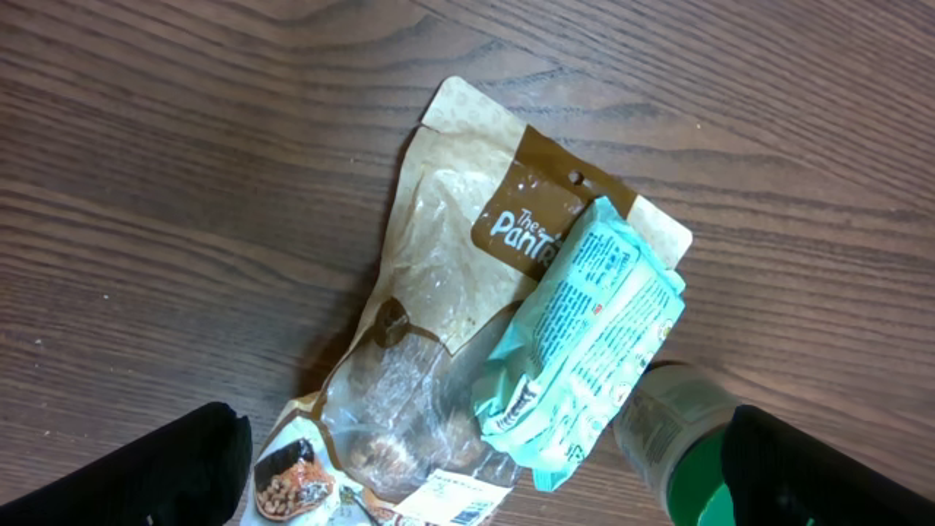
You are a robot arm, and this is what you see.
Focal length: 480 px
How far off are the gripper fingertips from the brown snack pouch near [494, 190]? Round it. approximately 14 cm
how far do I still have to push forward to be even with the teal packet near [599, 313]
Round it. approximately 11 cm
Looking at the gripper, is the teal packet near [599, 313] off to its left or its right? right
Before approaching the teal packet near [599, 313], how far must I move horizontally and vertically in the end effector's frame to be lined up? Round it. right 6 cm, down 4 cm
